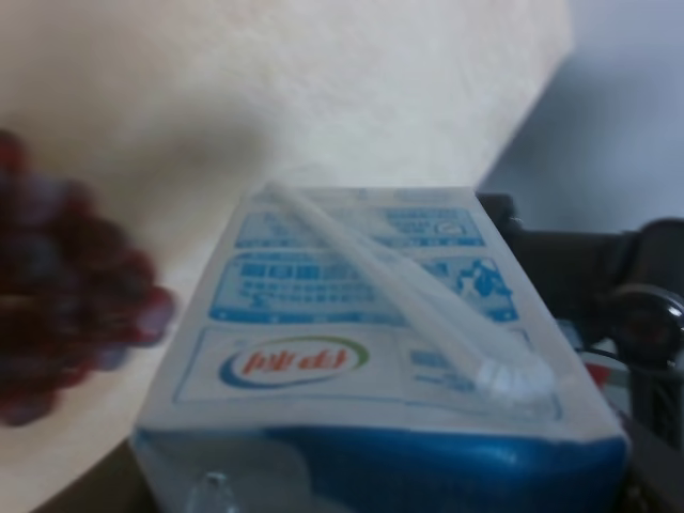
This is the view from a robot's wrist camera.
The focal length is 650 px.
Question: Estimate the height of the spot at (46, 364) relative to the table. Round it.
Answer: About 1 in.

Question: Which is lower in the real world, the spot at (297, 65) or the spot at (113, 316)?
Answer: The spot at (297, 65).

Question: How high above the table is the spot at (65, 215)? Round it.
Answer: About 2 in.

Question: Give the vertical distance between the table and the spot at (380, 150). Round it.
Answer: About 0 in.

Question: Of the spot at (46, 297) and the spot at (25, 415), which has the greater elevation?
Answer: The spot at (46, 297).

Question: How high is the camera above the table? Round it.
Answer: About 10 in.

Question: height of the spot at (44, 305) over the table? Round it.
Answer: About 2 in.

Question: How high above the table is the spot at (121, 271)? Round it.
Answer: About 2 in.

